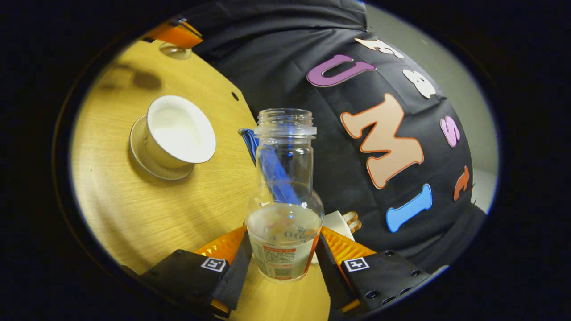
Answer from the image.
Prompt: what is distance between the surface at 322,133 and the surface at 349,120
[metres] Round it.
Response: approximately 0.13 m

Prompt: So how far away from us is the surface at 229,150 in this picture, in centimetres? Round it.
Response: approximately 33 cm

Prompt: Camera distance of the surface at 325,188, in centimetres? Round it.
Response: approximately 54 cm

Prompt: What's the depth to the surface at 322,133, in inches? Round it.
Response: approximately 21 in

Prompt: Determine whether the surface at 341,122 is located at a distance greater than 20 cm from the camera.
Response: yep

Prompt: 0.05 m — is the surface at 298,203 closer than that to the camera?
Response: nope

